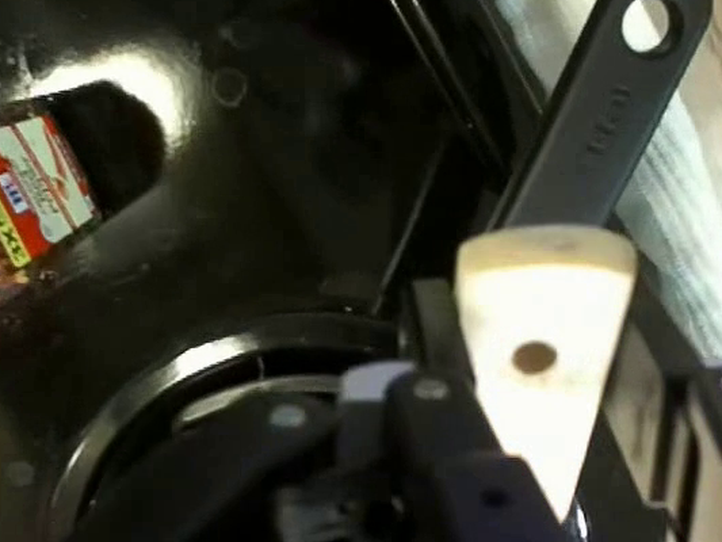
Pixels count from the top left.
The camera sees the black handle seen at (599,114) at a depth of 11.0 inches.
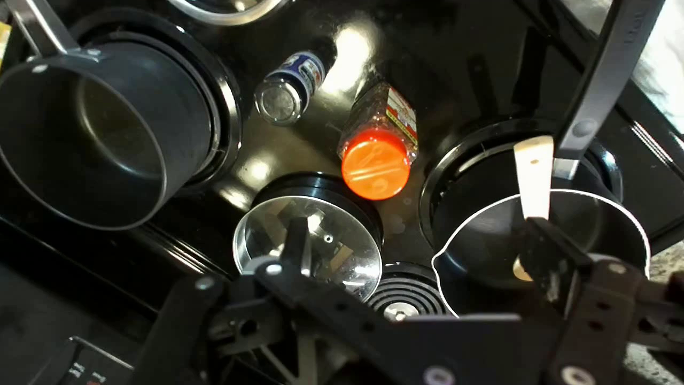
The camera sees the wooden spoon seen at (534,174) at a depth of 12.3 inches.
